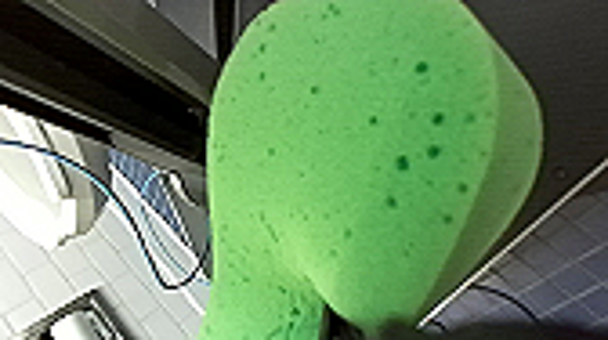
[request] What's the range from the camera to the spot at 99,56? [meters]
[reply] 0.189
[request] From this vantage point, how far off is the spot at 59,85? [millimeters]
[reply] 161
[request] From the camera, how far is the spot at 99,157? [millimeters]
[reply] 596
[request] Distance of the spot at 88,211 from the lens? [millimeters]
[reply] 608
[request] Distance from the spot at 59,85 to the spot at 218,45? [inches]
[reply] 12.2
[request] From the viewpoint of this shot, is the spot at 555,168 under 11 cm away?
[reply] No
